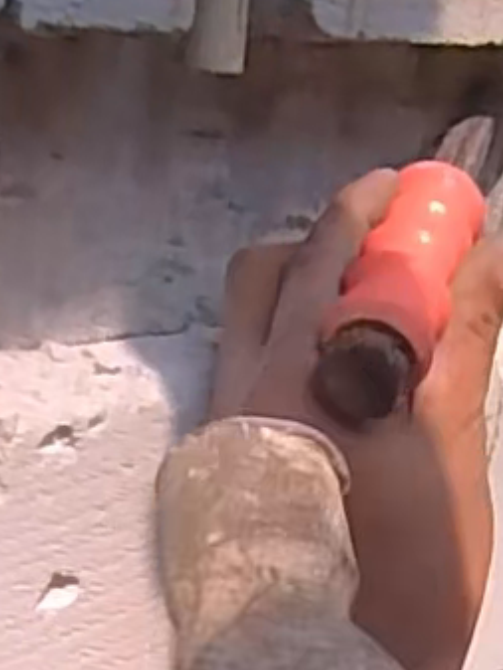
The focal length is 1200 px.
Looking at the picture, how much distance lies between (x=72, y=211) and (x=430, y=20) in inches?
4.95

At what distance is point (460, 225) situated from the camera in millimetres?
368

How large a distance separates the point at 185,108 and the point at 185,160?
0.02m

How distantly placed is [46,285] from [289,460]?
0.17 meters

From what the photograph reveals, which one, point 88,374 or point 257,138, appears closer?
point 88,374

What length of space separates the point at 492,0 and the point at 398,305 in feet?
0.44

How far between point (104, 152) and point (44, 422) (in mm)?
84

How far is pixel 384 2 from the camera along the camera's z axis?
14.37 inches

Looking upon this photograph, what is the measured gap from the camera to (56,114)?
1.144ft

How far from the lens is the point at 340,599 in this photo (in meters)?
0.19

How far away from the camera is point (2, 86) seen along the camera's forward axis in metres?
0.34

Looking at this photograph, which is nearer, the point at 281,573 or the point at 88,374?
the point at 281,573

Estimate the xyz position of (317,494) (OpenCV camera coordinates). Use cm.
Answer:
(1.1, 2.7, 20.3)

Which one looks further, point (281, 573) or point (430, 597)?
point (430, 597)

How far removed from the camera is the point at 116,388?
352mm

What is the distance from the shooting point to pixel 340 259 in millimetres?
343

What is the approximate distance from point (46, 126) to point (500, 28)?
156 millimetres

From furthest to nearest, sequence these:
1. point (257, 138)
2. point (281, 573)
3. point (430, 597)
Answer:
point (257, 138) > point (430, 597) > point (281, 573)

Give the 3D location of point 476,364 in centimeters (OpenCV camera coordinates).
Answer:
(6.5, 0.9, 34.4)

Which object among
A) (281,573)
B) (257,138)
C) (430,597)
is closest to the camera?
(281,573)

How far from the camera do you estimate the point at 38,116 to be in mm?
345

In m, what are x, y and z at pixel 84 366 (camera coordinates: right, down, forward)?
(-0.049, 0.010, 0.362)

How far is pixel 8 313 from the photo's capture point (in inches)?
14.07
